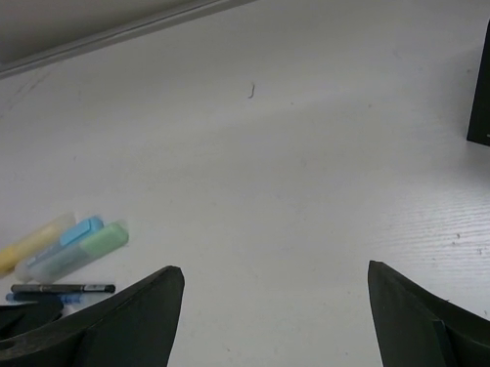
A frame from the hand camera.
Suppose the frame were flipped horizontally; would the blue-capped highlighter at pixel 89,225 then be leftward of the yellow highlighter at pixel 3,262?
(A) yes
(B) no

A

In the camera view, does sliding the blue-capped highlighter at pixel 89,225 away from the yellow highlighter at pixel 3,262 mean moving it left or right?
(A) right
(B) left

A

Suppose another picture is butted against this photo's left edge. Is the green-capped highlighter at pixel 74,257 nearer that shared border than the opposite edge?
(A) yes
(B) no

A

